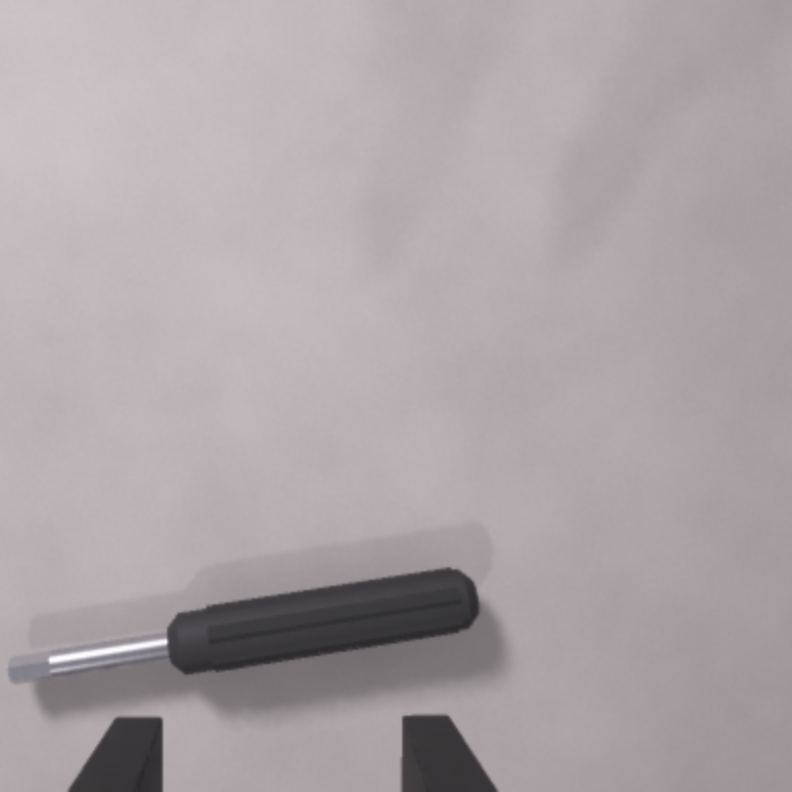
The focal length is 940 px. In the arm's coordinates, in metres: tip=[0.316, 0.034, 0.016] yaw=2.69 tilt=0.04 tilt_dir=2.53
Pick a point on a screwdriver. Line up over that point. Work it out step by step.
Screwdriver: at (279, 628)
Spot straight below the gripper: (270, 631)
Offset right in the image: about 0.002 m
Offset up in the image: about 0.001 m
Image right, in the arm's axes = (cos(yaw), sin(yaw)) = (cos(2.69), sin(2.69)) = (-0.900, 0.436)
Image up, in the arm's axes = (-sin(yaw), cos(yaw)) = (-0.436, -0.900)
Move = offset right * image right + offset up * image up = 0.002 * (-0.900, 0.436) + 0.001 * (-0.436, -0.900) = (-0.002, 0.000) m
Target = tip + move = (0.316, 0.034) + (-0.002, 0.000) = (0.314, 0.034) m
Length of the move = sqrt((-0.002)^2 + 0.000^2) = 0.002 m
Lined up before the move (within 0.02 m)? 0.002 < 0.02, so yes
